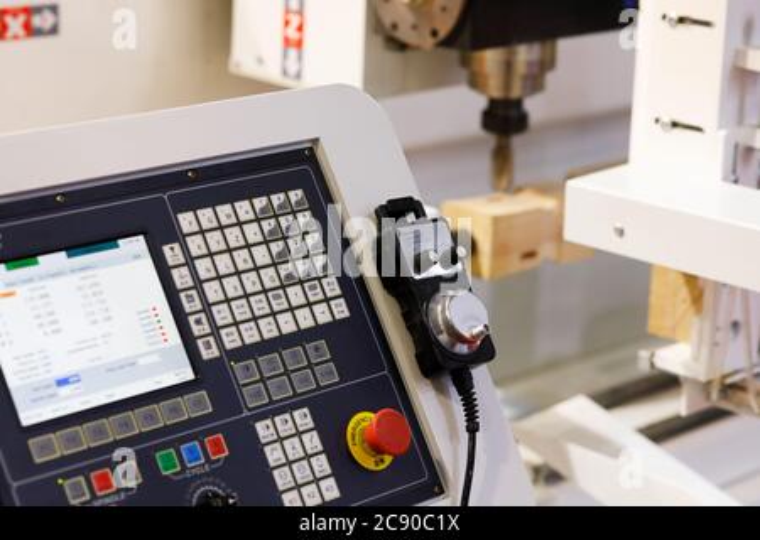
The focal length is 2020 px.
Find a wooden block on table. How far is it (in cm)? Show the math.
Location: (514, 230)
Opposite edges: (451, 225), (591, 250)
Apparent span = √((591 - 451)² + (250 - 225)²) = 142 px
Actual span ≈ 21.1 cm
Distance = focal length · actual span / apparent span = 2020 · 21.1 / 142 = 300.2 cm
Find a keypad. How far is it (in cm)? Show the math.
Location: (254, 272)
Opposite edges: (173, 272), (333, 274)
Apparent span = √((333 - 173)² + (274 - 272)²) = 160 px
Actual span ≈ 16.6 cm
Distance = focal length · actual span / apparent span = 2020 · 16.6 / 160 = 209.6 cm
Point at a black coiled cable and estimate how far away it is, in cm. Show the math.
Location: (470, 424)
Opposite edges: (466, 368), (468, 505)
Apparent span = √((468 - 466)² + (505 - 368)²) = 137 px
Actual span ≈ 14.4 cm
Distance = focal length · actual span / apparent span = 2020 · 14.4 / 137 = 212.3 cm
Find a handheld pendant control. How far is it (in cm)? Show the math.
Location: (431, 289)
Opposite edges: (394, 199), (465, 367)
Apparent span = √((465 - 394)² + (367 - 199)²) = 182 px
Actual span ≈ 19.1 cm
Distance = focal length · actual span / apparent span = 2020 · 19.1 / 182 = 212.0 cm
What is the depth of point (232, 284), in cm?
207.1
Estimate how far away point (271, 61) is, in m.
2.910
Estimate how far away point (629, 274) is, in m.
4.046
